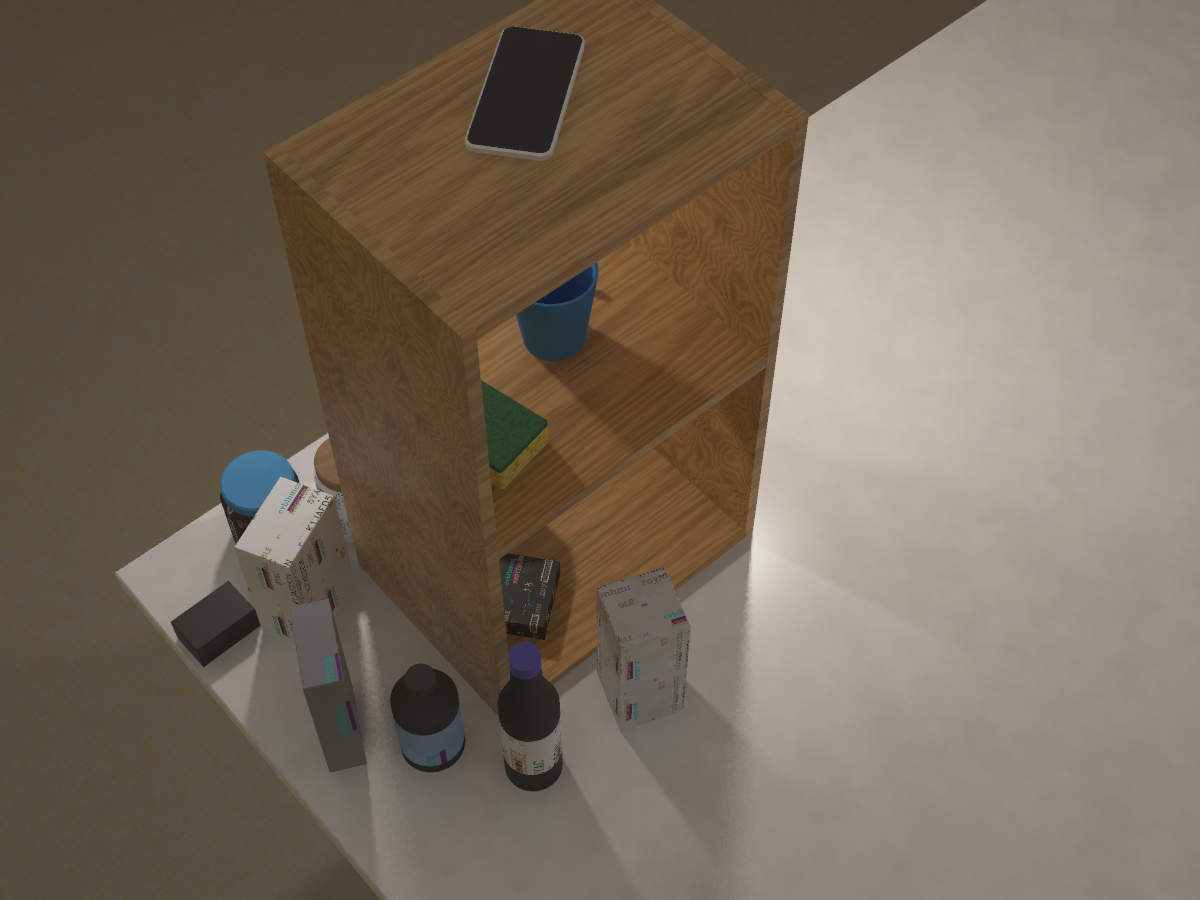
**Question:** Can you tell me which is farther away, the point at column 53, row 819 or the box located at column 294, row 555? Return JSON.
**Answer:** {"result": "point at column 53, row 819"}

**Question:** Calculate the distance from the point at column 98, row 462 to the box located at column 294, row 555. [m] Return JSON.
**Answer:** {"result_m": 1.22}

**Question:** Camera-to-bottle located at column 428, row 718 range? [m] Return JSON.
**Answer:** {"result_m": 1.59}

